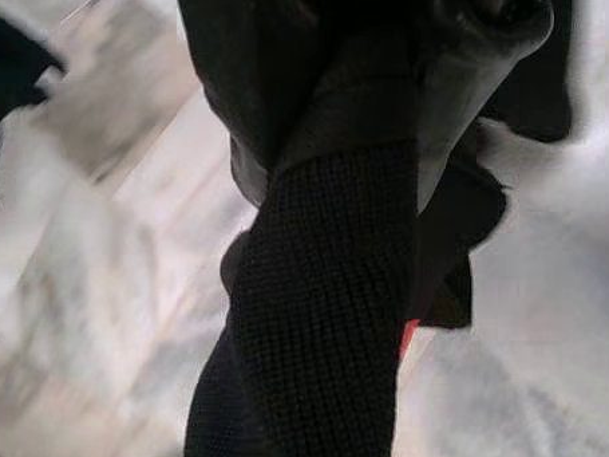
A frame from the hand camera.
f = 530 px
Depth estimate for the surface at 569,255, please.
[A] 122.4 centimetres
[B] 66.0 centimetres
B
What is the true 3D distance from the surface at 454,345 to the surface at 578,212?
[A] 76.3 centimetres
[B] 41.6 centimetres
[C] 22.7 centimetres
C
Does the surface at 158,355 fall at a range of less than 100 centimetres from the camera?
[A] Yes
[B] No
A
